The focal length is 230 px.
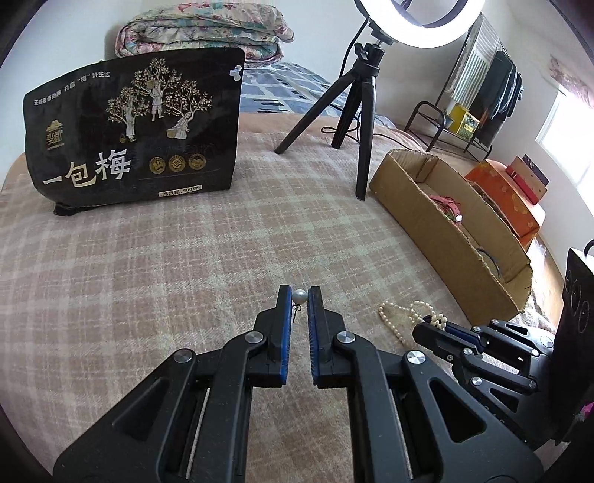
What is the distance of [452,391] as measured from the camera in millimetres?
46

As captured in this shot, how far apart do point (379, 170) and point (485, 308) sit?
217 millimetres

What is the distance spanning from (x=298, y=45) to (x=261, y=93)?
3.359 feet

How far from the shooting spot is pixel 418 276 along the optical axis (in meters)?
0.22

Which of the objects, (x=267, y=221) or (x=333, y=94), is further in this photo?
(x=333, y=94)

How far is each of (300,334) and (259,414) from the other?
6.8cm

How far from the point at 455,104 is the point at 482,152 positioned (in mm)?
1314

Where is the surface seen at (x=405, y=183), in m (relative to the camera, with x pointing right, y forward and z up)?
(0.125, 0.239, 0.058)

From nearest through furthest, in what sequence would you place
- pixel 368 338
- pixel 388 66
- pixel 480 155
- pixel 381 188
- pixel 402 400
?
pixel 402 400 → pixel 368 338 → pixel 381 188 → pixel 388 66 → pixel 480 155

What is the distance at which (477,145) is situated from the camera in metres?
2.11

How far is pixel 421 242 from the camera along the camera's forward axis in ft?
0.81

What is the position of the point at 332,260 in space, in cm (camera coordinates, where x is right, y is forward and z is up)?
(3.2, 21.0, -2.4)

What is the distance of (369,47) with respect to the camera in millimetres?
191

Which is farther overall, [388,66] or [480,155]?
[480,155]

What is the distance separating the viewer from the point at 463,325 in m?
0.19

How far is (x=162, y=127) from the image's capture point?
0.16 m

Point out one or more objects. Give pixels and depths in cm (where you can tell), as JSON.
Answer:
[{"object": "black snack bag", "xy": [133, 126], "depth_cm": 14.5}, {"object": "orange box", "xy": [508, 193]}, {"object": "black tripod", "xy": [353, 109], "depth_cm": 29.0}, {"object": "necklace", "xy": [408, 314]}, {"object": "pearl earring", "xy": [299, 296], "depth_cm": 11.8}]

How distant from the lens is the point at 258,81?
655 millimetres
